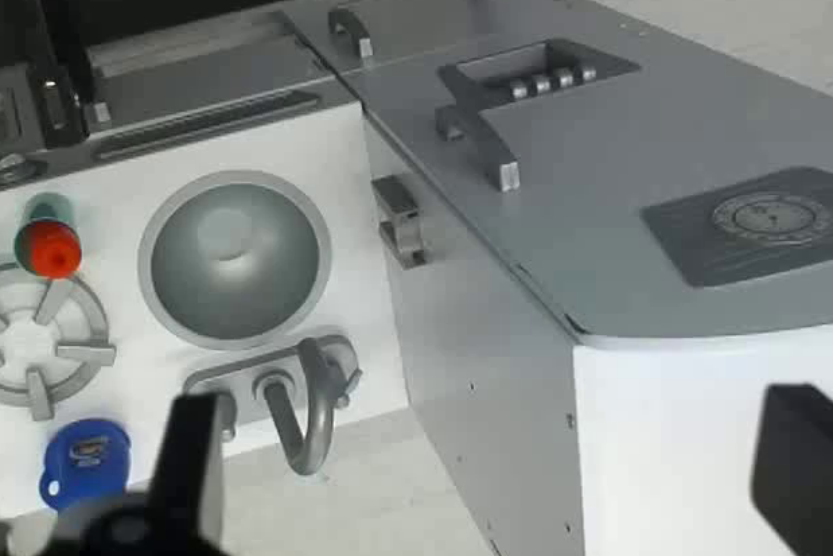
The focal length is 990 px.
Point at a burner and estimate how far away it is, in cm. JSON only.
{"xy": [20, 319], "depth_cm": 79.9}
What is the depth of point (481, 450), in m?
0.699
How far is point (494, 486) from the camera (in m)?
0.682
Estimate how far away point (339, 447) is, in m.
1.492
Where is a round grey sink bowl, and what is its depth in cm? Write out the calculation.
Position in the image: (236, 238)
Edges: (140, 260), (330, 260)
Apparent size = 330 − 140 = 190 px
Real size ≈ 16.1 cm
Depth = focal length × real size ÷ apparent size = 990 × 16.1 ÷ 190 = 83.9 cm
